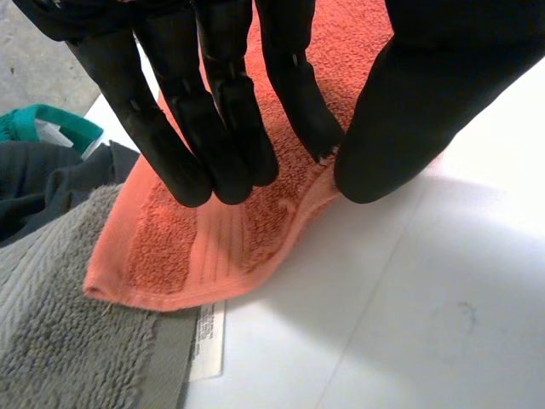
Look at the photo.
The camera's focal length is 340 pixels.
* **the white label at 206,341 → the orange towel at 197,247 length (cm):** 4.1
* **sensor-to-grey towel at 60,323 distance (cm):** 13.2
* **length of the white label at 206,341 (cm):** 3.0
